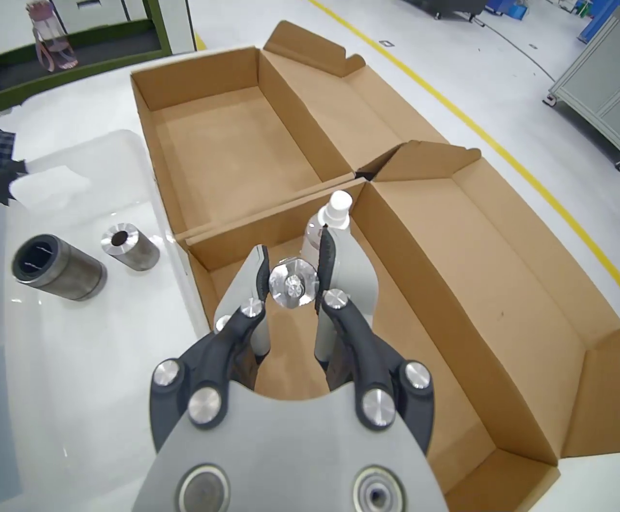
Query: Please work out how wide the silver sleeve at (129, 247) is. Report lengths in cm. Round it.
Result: Roughly 4 cm.
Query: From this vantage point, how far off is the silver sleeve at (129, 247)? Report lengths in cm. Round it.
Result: Roughly 24 cm.
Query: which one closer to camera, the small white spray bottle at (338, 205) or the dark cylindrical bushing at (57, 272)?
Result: The small white spray bottle.
